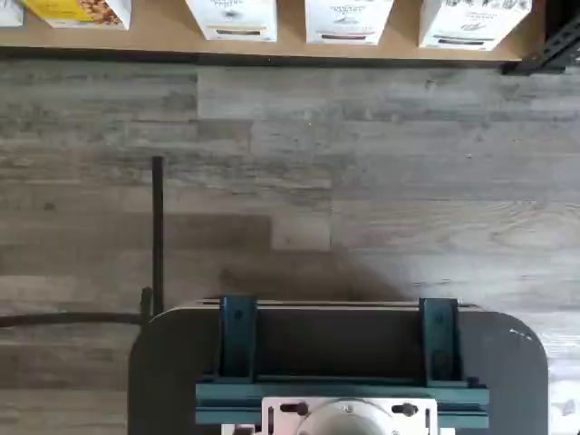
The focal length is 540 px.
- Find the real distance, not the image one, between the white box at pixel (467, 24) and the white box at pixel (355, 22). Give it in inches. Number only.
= 6.3
